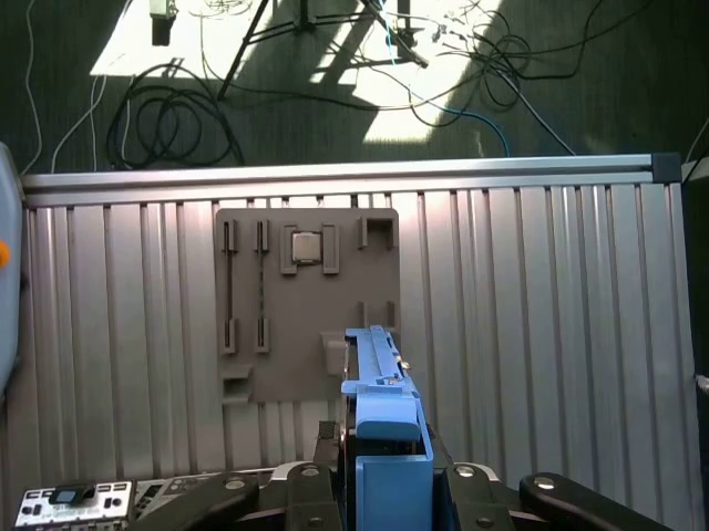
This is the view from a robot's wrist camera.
[request] Is pixel x=383, y=305 in front of pixel x=444, y=156, as seen from the camera? Write 1 for yes and 0 for no.
[reply] 1
[request] i need the depth for the tray at x=331, y=298
[reply] The depth of the tray at x=331, y=298 is 50.2cm.
[request] What's the spatial distance between pixel x=401, y=289 and the tray at x=331, y=298?
[reply] The distance from pixel x=401, y=289 to the tray at x=331, y=298 is 8.4cm.
[request] Give the depth of pixel x=401, y=289 relative to the camera.
[reply] The z-distance from the camera to pixel x=401, y=289 is 52.0cm.
[request] Estimate the camera's range to pixel x=195, y=269.
[reply] From the viewpoint of this photo, pixel x=195, y=269 is 49.8cm away.
[request] What's the camera depth reading for pixel x=532, y=136?
[reply] Seen from the camera, pixel x=532, y=136 lies at a depth of 143.3cm.
[request] Give the depth of pixel x=545, y=110 relative to the camera.
[reply] The depth at pixel x=545, y=110 is 143.7cm.
[request] How far are pixel x=195, y=269 and pixel x=545, y=110 from each other?
[reply] The 3D distance between pixel x=195, y=269 and pixel x=545, y=110 comes to 135.1cm.
